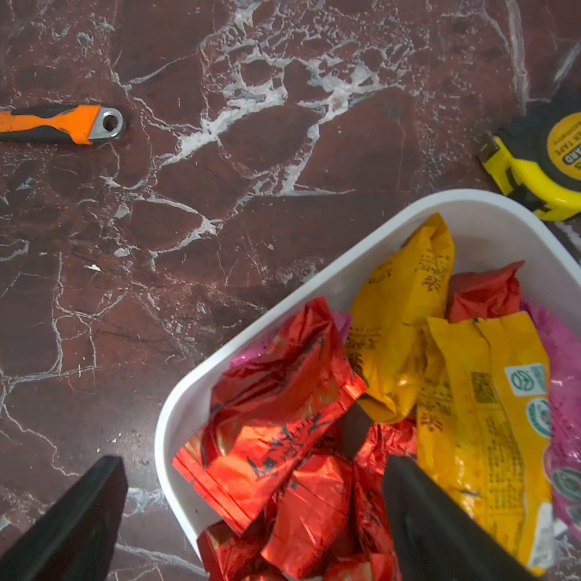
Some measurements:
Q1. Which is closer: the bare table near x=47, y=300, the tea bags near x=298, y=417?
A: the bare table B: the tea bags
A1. B

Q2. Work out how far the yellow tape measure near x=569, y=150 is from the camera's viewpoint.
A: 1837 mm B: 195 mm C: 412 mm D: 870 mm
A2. B

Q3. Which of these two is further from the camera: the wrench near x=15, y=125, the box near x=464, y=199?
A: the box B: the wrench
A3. B

